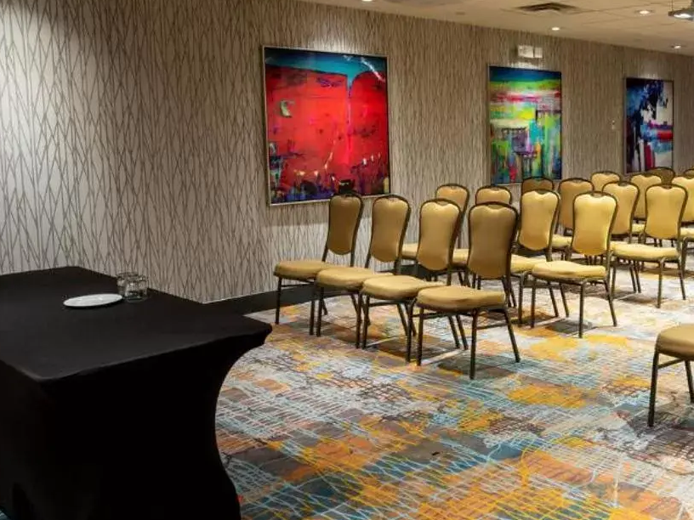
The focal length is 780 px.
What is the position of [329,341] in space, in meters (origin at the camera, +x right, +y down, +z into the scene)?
(-0.08, 0.64, 6.52)

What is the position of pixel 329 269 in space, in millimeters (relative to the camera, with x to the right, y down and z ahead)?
(-85, 68, 6615)

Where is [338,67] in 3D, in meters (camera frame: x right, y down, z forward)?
(-0.03, -2.02, 8.20)

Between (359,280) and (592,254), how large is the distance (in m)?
2.17

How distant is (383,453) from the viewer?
13.8 feet

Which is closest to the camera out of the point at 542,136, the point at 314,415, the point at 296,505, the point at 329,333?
the point at 296,505

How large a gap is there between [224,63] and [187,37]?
1.29 feet

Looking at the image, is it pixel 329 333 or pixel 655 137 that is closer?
pixel 329 333

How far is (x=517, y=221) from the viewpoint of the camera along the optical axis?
18.4 ft

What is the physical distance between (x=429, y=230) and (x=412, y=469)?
277cm

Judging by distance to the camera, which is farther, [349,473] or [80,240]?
[80,240]

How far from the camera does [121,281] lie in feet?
13.5

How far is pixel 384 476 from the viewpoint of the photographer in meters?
3.92

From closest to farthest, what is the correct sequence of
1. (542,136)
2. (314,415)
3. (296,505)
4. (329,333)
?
(296,505) < (314,415) < (329,333) < (542,136)

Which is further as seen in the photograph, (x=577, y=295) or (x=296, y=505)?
(x=577, y=295)

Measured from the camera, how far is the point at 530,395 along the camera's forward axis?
4.87 m

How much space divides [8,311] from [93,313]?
409mm

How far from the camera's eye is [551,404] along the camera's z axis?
4671 millimetres

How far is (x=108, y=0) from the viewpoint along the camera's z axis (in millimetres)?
6804

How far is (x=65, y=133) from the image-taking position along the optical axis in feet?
21.9

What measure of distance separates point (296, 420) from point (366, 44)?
4939 millimetres

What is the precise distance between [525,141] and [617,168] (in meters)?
2.29

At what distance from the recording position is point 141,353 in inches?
123
